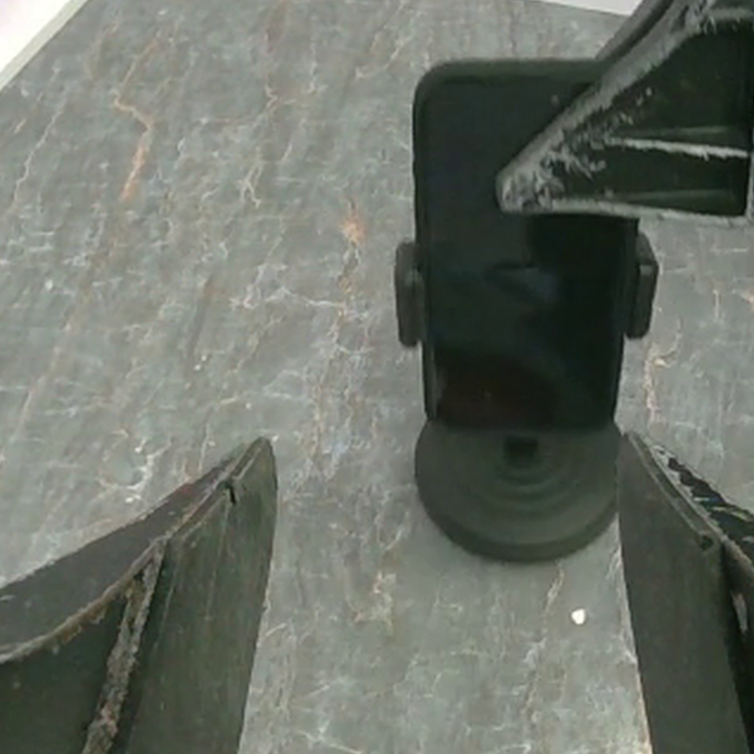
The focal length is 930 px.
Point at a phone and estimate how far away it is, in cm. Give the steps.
Pixel: (525, 292)
Edge pixels: (419, 250), (637, 243)
Span in the image = sqrt((637 - 419)**2 + (250 - 243)**2) = 218 px
True span ~ 7.4 cm
Depth = focal length * true span / span in the image = 930 * 7.4 / 218 = 31.6 cm
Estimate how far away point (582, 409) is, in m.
0.356
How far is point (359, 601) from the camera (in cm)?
46.9
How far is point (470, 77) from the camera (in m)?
0.290
